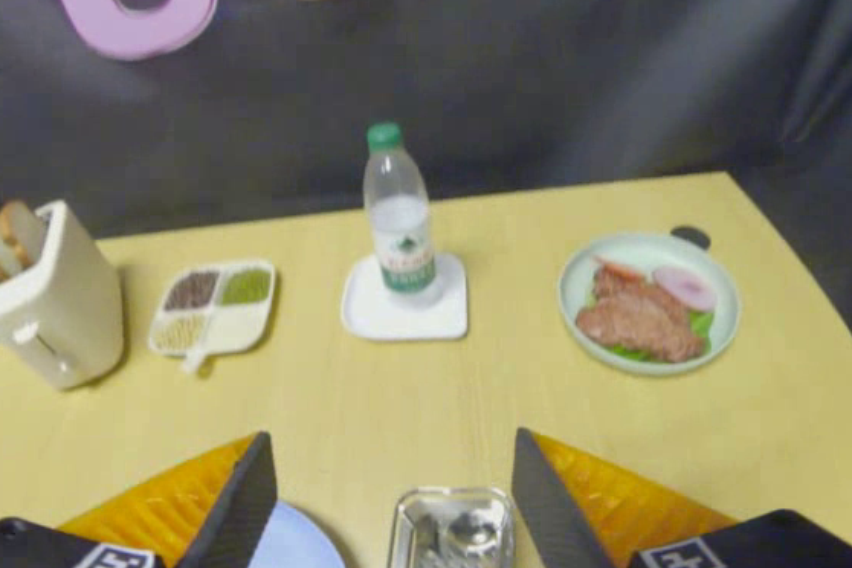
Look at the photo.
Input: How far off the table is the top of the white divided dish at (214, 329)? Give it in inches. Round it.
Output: It reaches 1 inch.
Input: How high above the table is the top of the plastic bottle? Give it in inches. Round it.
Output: Its top is 9 inches up.
